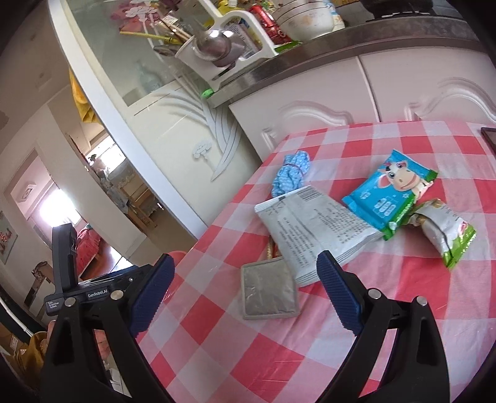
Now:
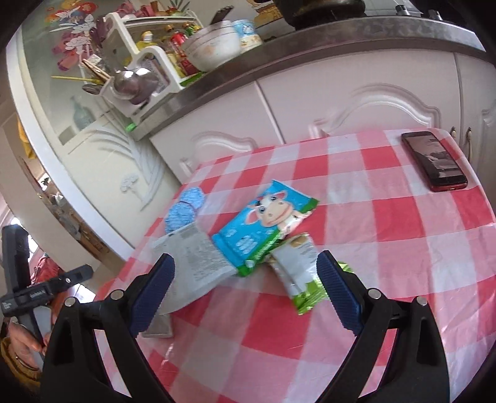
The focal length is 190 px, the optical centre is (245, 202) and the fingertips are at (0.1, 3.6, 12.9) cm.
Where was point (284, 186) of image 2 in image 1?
[404, 157]
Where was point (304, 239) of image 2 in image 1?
[441, 202]
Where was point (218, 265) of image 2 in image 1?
[361, 227]
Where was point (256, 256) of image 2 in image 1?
[398, 218]
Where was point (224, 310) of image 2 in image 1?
[370, 277]
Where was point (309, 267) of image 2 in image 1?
[454, 224]
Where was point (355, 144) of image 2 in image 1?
[447, 131]
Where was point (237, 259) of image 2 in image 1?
[378, 222]
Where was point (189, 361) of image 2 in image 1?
[320, 343]
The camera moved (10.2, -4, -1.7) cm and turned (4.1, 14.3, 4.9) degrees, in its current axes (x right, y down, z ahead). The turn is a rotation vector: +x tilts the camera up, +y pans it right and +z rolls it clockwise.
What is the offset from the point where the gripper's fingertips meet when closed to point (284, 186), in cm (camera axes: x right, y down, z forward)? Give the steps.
Same point in image 1: (404, 157)
Lens distortion: too large to triangulate
Depth by eye: about 24.7 cm
Right of the camera: about 5.2 cm
Down from the camera: about -2.0 cm
Offset = (right, down, depth) - fingertips = (5.2, -2.0, 24.7) - (0.1, 3.6, 12.9) = (5.1, -5.6, 11.8) cm
Between the fingers? no
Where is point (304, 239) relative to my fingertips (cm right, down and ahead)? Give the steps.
Same point in image 1: (441, 202)
Lens distortion: too large to triangulate
Depth by eye: about 16.9 cm
Right of the camera: about 5.5 cm
Down from the camera: about 3.5 cm
Offset = (right, down, depth) - fingertips = (5.5, 3.5, 16.9) - (0.1, 3.6, 12.9) = (5.4, -0.1, 4.0) cm
Between the fingers? no
